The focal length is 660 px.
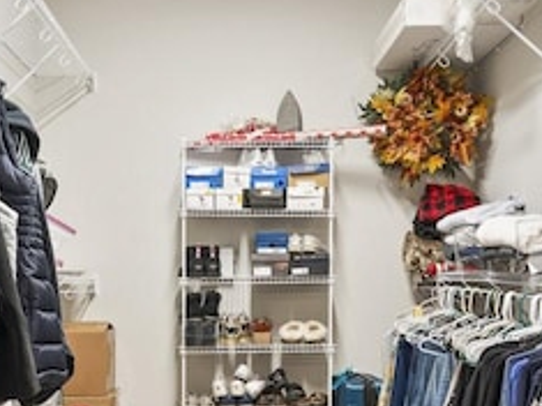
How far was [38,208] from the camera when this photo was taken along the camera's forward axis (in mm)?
1644

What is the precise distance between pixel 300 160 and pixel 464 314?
4.06 ft

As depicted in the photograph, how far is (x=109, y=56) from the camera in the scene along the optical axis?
359 centimetres

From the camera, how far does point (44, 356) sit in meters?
1.57

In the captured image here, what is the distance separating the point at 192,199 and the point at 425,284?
1.30 meters

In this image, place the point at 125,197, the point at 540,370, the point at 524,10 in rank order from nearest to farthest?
1. the point at 540,370
2. the point at 524,10
3. the point at 125,197

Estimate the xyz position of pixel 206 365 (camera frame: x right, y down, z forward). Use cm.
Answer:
(-35, 87, 342)

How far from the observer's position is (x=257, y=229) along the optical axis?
3.53m

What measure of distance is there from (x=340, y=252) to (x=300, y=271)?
0.39m

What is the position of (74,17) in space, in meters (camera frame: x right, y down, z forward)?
(-1.05, -0.96, 3.62)

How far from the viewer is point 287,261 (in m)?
3.29

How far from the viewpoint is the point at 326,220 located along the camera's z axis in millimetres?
3498

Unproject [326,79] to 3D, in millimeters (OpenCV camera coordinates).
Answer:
(281, -631, 3666)

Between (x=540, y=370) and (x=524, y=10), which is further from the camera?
(x=524, y=10)

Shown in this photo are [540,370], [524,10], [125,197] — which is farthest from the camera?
[125,197]

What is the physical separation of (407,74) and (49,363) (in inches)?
102

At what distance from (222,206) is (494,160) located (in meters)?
1.35

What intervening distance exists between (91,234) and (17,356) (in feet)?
7.66

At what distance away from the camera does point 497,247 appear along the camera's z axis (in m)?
2.39

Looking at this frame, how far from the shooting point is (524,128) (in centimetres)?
303

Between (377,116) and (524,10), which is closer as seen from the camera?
(524,10)

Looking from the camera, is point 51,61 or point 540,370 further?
point 51,61

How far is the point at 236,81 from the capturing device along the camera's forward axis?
11.9ft
